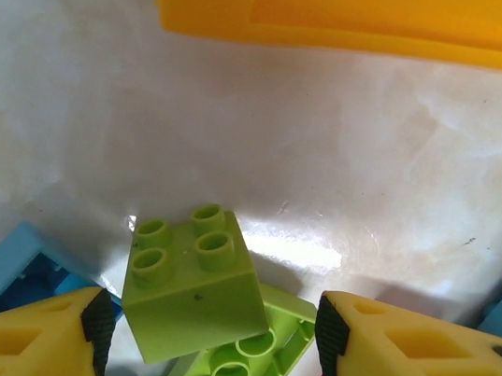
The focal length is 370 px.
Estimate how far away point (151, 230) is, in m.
0.11
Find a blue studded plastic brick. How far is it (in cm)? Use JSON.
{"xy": [28, 270], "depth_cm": 9.6}
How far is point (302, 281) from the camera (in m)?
0.12
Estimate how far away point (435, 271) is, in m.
0.13
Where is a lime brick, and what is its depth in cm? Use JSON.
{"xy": [191, 299], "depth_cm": 8.2}
